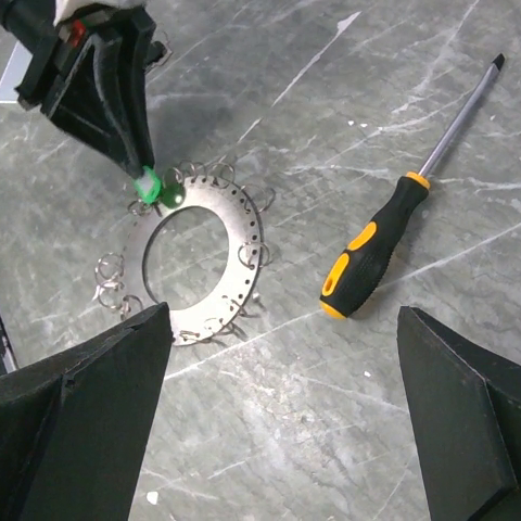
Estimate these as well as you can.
Query: Could you estimate how far the screwdriver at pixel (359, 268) is from the fingertips of the gripper?
Result: 5.5 inches
Query: How far forward of the tool tip is the thin metal rod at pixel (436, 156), along the tool axis?
Result: 6.5 inches
Query: sideways move needed to align with the thin metal rod?
Result: right: 3.6 inches
